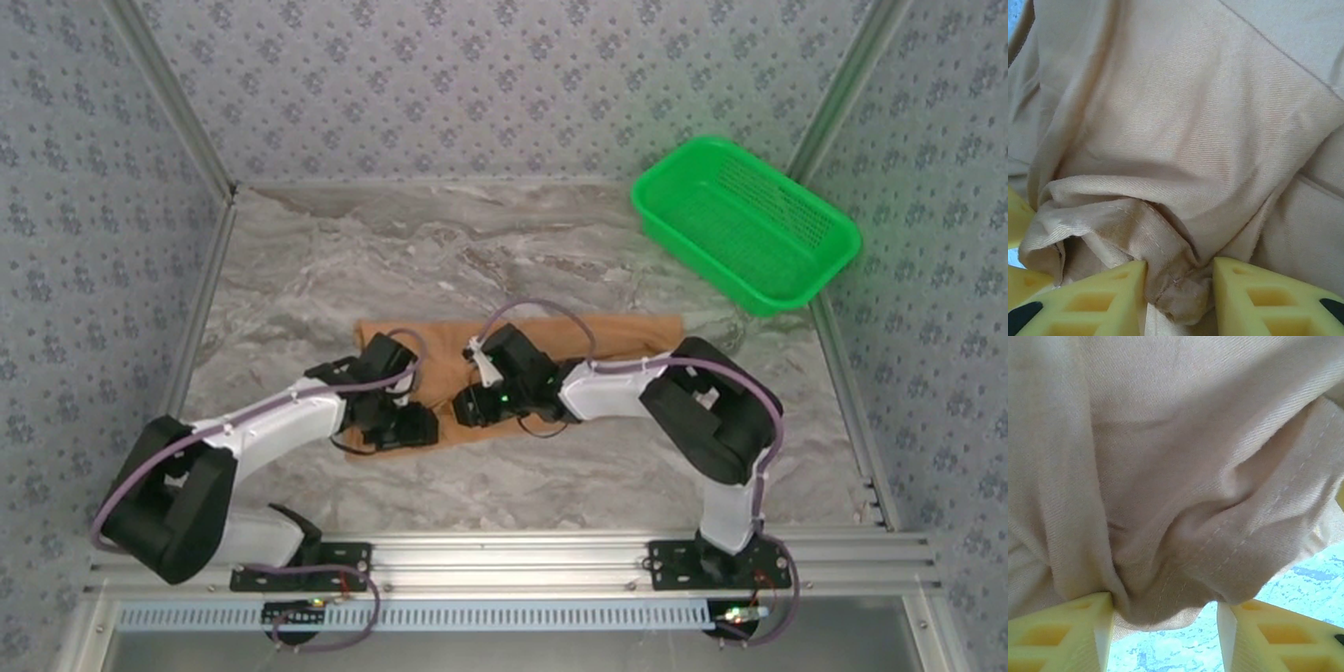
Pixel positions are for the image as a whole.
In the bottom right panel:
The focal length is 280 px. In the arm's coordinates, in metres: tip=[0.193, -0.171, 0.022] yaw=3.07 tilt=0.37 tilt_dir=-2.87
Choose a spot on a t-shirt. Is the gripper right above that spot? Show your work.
T-shirt: at (1165, 476)
Going straight down, the gripper lands at: (1165, 607)
Error right in the picture ≈ 0.001 m
Error up in the picture ≈ 0.044 m
Picture right, in the arm's axes = (cos(yaw), sin(yaw)) = (cos(3.07), sin(3.07)) = (-0.997, 0.072)
Picture up, in the arm's axes = (-sin(yaw), cos(yaw)) = (-0.072, -0.997)
Move = error right × picture right + error up × picture up = 0.001 × (-0.997, 0.072) + 0.044 × (-0.072, -0.997) = (-0.004, -0.044) m
New position = tip + move = (0.193, -0.171) + (-0.004, -0.044) = (0.189, -0.215) m
Length of the move = √((-0.004)² + (-0.044)²) = 0.044 m
Lined up (within 0.02 m)? 0.044 ≥ 0.02, so no
